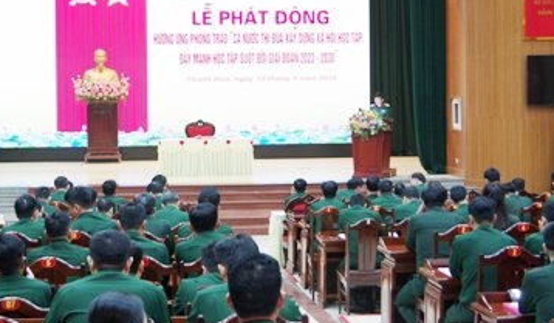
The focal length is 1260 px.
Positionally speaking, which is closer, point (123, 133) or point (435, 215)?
point (435, 215)

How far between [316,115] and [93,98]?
3.64 m

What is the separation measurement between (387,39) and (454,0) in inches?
54.9

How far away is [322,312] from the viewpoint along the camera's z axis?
10054mm

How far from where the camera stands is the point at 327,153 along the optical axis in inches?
782

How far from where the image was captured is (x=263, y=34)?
19275mm

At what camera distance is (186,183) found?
16.6m

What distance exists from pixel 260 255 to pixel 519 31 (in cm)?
1362

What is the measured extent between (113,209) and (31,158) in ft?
32.2

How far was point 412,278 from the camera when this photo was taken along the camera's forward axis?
27.1 ft

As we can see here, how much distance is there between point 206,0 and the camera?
760 inches

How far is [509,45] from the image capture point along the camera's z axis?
16986 mm

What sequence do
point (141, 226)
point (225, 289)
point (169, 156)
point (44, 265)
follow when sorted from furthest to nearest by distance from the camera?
point (169, 156) > point (141, 226) > point (44, 265) > point (225, 289)

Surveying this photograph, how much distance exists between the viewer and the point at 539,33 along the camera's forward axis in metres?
16.9

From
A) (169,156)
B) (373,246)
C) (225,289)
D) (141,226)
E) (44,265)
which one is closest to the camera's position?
(225,289)

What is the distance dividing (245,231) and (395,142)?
5583 millimetres

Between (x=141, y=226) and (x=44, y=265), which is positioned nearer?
(x=44, y=265)

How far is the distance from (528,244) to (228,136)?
12.2m

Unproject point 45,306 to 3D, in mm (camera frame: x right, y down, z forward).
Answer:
(-978, 617, 5293)

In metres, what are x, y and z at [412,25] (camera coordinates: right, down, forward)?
(2.03, -2.05, 19.35)

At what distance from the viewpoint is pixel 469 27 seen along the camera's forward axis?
1758 cm

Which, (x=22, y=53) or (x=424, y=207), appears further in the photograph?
(x=22, y=53)

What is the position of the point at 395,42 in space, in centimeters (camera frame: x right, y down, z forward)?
(183, -186, 1997)
